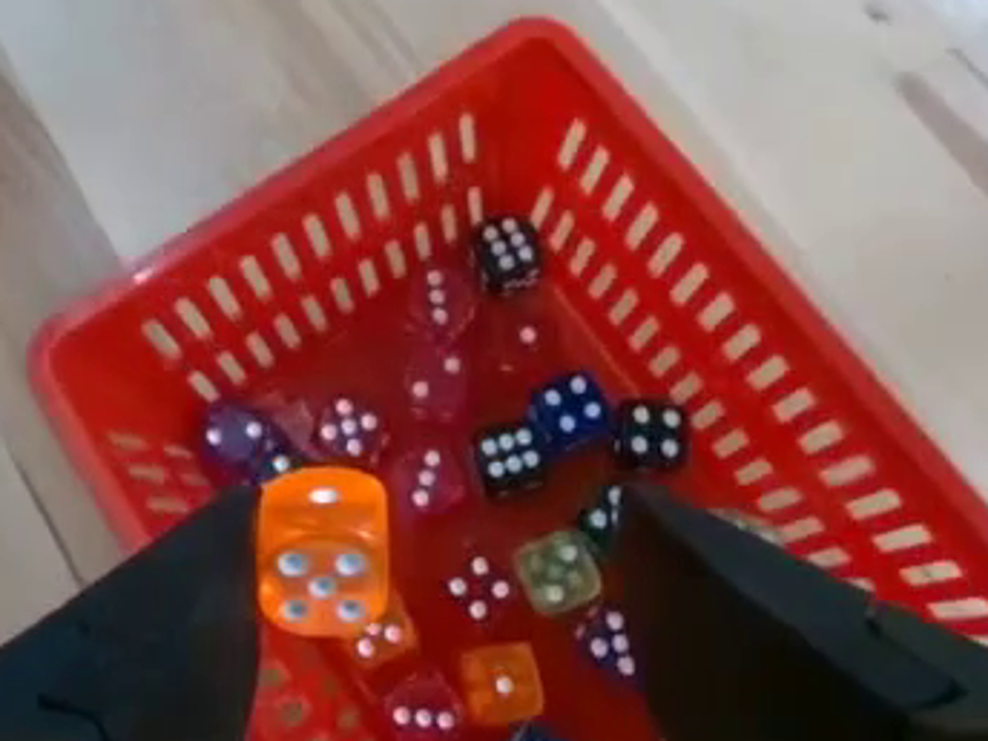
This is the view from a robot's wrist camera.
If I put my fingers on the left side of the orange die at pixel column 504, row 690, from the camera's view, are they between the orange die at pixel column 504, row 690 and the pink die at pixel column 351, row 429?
yes

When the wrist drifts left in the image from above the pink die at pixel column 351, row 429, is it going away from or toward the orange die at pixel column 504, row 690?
away from

